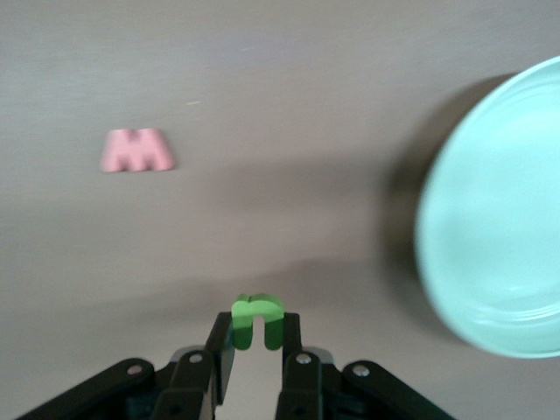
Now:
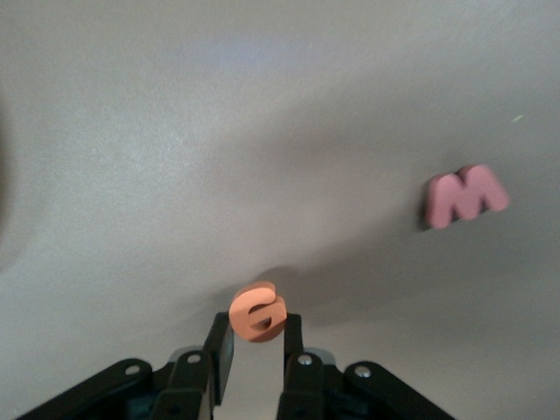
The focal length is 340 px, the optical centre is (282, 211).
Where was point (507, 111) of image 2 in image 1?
[187, 95]
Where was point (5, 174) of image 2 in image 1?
out of view
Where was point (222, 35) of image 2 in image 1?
out of view
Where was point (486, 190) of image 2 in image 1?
[154, 150]
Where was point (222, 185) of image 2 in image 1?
out of view
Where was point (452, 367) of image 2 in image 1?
[120, 297]
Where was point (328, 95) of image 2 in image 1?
[37, 33]
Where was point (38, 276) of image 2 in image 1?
out of view
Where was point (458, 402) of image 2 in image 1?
[122, 328]
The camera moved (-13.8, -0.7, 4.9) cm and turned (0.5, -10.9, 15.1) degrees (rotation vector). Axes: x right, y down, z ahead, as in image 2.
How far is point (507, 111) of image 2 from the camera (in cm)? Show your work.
In image 1: (187, 95)
Lens distortion: small
Without the rotation = (187, 95) rotated by (-0.5, 10.9, -15.1) degrees = (228, 122)
Disparity in x = 228 - 507 = -279 px
Pixels from centre = 228 - 282 = -54 px
Depth = (focal length * move right - pixels from centre * move ahead) / disparity = (340 * (-13.8) - (-54) * 4.9) / (-279) = (-4692 - (-264.6)) / (-279) = -4427.4 / (-279) = 15.9 cm
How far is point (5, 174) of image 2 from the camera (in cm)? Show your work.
In image 1: out of view, so can't triangulate
Estimated depth: about 17.0 cm
